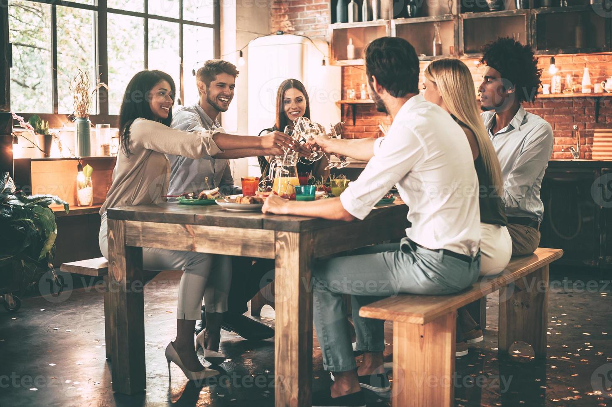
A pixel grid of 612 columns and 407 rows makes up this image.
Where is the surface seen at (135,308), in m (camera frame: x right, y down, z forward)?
(-0.69, 0.43, 2.79)

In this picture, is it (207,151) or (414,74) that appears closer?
(414,74)

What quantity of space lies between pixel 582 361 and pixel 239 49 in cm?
495

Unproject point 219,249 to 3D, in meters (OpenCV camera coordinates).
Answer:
(-0.31, 0.17, 2.50)

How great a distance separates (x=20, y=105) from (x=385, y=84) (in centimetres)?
374

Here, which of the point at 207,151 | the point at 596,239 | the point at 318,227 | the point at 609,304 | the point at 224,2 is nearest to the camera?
the point at 318,227

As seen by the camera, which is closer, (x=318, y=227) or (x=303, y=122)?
(x=318, y=227)

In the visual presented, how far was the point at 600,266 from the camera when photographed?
5.44m

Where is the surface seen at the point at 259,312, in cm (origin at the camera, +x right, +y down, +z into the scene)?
(-28, 66, 418)

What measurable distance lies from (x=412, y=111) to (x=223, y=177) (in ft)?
5.94

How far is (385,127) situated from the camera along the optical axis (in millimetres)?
6969

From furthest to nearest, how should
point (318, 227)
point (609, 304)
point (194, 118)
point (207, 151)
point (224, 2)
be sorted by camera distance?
point (224, 2), point (609, 304), point (194, 118), point (207, 151), point (318, 227)

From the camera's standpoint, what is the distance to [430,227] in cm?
240

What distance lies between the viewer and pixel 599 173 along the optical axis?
538cm

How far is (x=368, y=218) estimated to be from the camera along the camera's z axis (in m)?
2.77

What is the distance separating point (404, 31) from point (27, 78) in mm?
3435

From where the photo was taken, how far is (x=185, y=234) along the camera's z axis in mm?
2582

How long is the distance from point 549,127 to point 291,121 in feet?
5.11

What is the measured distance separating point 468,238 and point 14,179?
132 inches

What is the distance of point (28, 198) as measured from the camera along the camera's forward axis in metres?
4.20

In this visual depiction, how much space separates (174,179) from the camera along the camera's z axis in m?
3.78

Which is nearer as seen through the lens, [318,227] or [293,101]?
[318,227]

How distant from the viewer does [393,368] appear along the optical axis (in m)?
2.61
